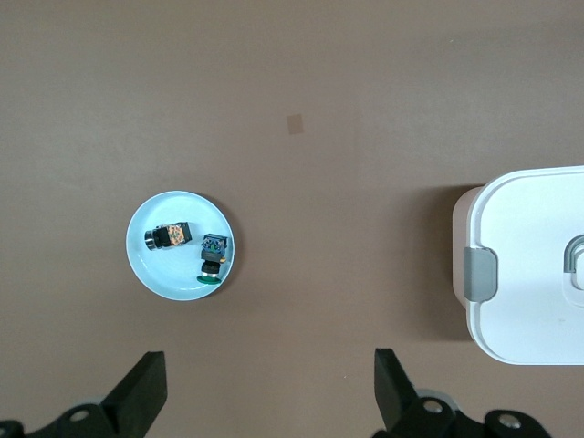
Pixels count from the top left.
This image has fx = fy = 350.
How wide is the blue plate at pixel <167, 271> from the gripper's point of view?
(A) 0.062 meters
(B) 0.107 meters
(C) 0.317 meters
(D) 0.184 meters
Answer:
D
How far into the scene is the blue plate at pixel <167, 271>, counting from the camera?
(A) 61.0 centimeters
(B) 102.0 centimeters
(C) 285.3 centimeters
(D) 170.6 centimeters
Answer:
A
